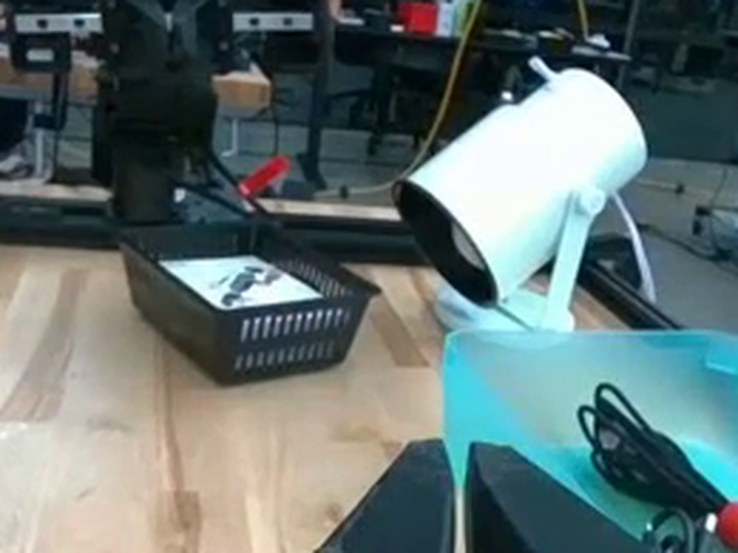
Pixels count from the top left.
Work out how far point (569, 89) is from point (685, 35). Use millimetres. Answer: approx 4442 millimetres
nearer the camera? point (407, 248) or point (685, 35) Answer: Closer: point (407, 248)
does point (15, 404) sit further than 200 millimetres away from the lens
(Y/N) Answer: Y
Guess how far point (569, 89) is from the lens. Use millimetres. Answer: I'd estimate 631 millimetres.
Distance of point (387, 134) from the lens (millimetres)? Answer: It's roughly 4542 millimetres from the lens.
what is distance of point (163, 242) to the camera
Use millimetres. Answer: I'd say 629 millimetres.
